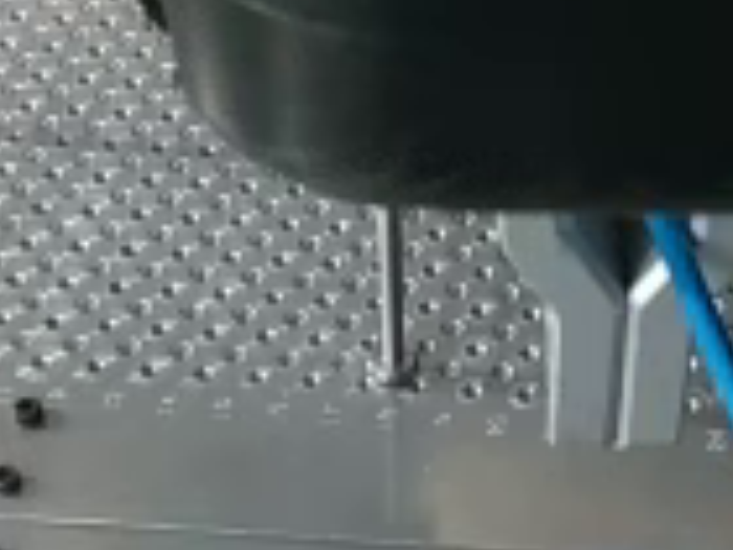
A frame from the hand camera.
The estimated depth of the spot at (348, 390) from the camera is 58.8 centimetres.
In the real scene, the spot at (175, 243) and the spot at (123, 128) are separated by 7.4 centimetres, point to point.
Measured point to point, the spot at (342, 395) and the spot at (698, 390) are 13.2 centimetres apart.
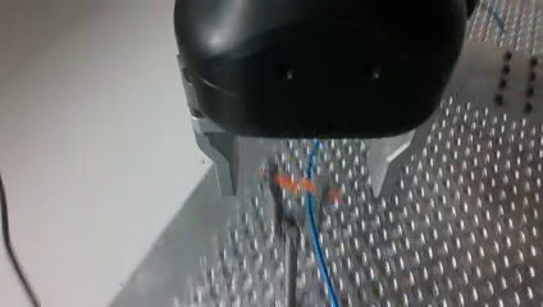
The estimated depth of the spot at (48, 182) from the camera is 39.8 centimetres.
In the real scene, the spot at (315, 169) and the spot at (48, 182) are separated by 27.3 centimetres, point to point.
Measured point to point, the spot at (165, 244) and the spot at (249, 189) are 9.4 centimetres apart.
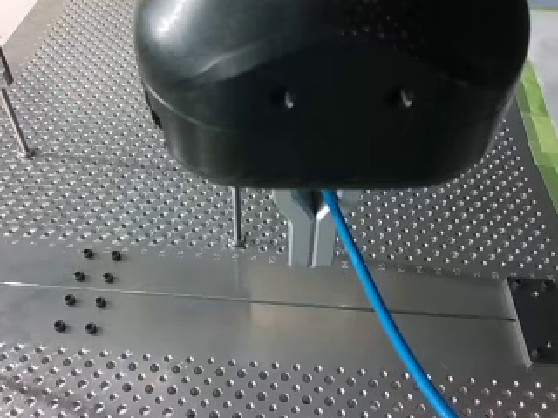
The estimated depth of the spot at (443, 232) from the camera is 61.3 centimetres.
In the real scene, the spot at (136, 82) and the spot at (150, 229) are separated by 29.4 centimetres, point to point.
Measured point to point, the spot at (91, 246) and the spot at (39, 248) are 5.6 centimetres apart.
